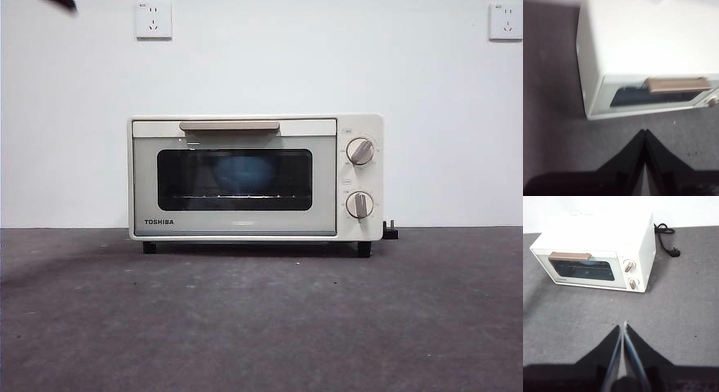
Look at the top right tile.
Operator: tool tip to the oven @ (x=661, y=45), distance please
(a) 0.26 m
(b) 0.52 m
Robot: a
